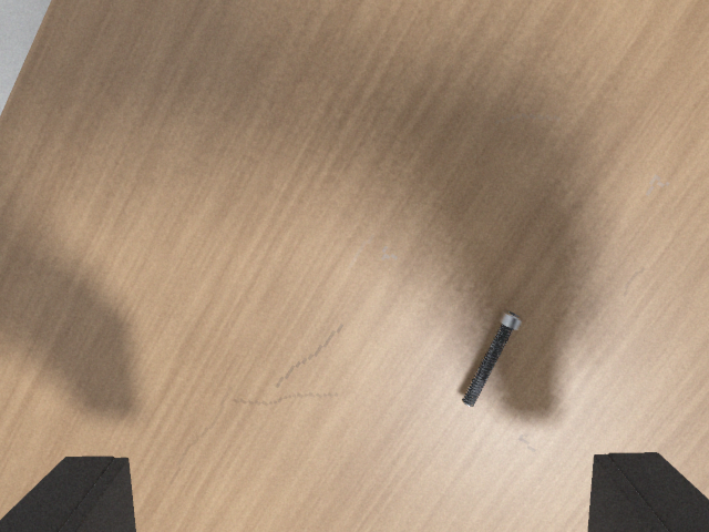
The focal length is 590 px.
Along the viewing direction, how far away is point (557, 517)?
Roughly 0.135 metres from the viewpoint.

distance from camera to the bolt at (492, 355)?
0.123 metres.

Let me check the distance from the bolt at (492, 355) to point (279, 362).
About 0.046 metres.

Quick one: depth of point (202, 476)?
Somewhere near 0.135 metres.

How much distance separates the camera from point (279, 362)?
Estimated at 0.129 metres.

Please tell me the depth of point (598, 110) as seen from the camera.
Roughly 0.116 metres.

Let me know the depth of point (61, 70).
It's about 0.116 metres away.

